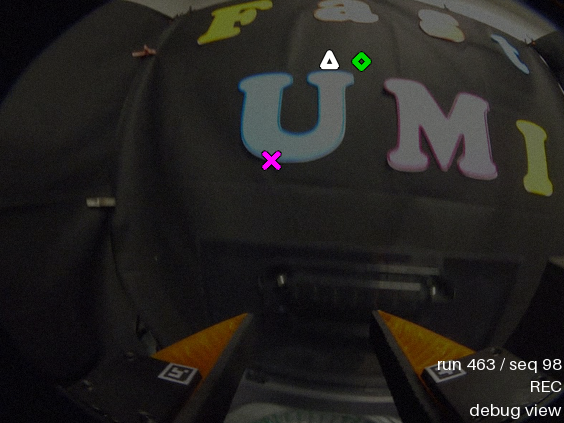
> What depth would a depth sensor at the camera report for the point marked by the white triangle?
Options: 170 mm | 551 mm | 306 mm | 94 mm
551 mm
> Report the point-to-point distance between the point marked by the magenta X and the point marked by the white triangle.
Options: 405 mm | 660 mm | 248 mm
405 mm
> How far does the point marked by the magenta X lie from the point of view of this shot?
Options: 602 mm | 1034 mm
602 mm
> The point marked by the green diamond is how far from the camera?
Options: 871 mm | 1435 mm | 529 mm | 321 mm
529 mm
